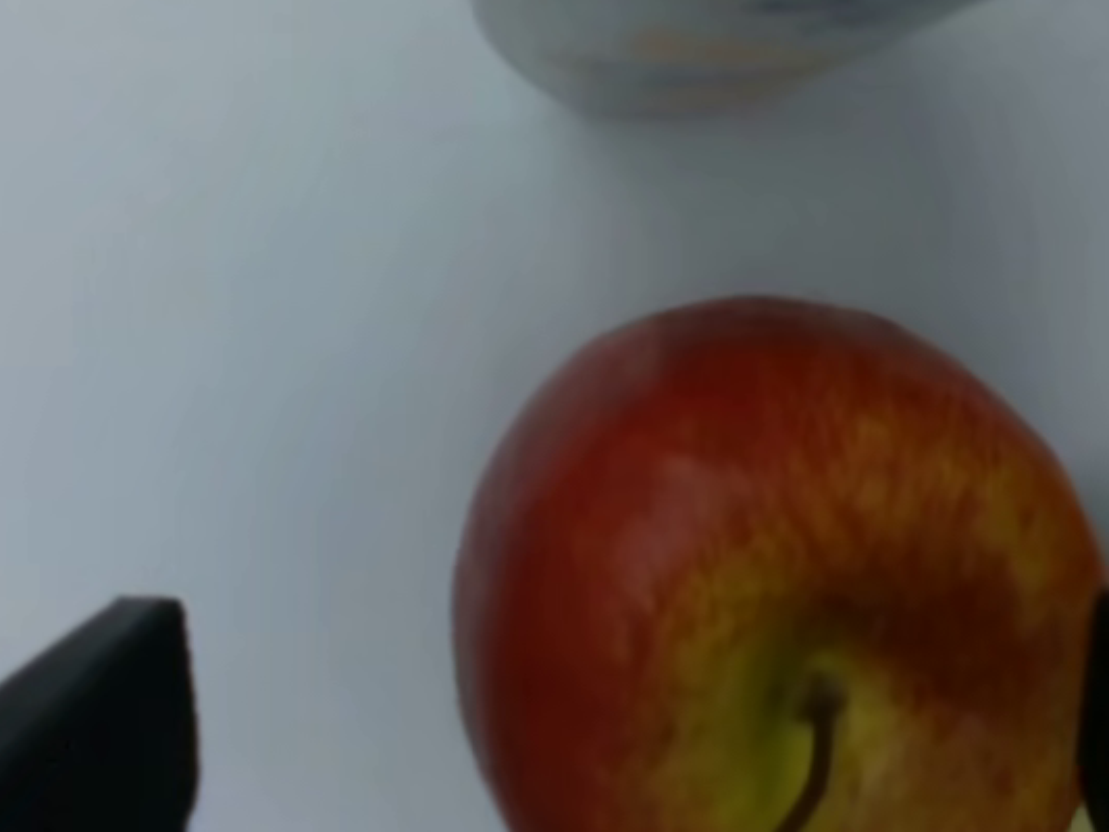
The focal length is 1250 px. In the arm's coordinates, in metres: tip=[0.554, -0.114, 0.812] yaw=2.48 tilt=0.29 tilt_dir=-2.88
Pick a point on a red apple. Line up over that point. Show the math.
Red apple: at (770, 564)
Where the gripper would land: (641, 637)
Gap right in the picture ≈ 0.012 m
Gap up in the picture ≈ 0.007 m
Picture right, in the arm's axes = (cos(yaw), sin(yaw)) = (cos(2.48), sin(2.48)) = (-0.789, 0.614)
Picture up, in the arm's axes = (-sin(yaw), cos(yaw)) = (-0.614, -0.789)
Move = gap right × picture right + gap up × picture up = 0.012 × (-0.789, 0.614) + 0.007 × (-0.614, -0.789) = (-0.014, 0.002) m
Target = tip + move = (0.554, -0.114) + (-0.014, 0.002) = (0.540, -0.112) m
Distance to move = √((-0.014)² + 0.002²) = 0.014 m
Lined up before the move (within 0.02 m)? 0.014 < 0.02, so yes
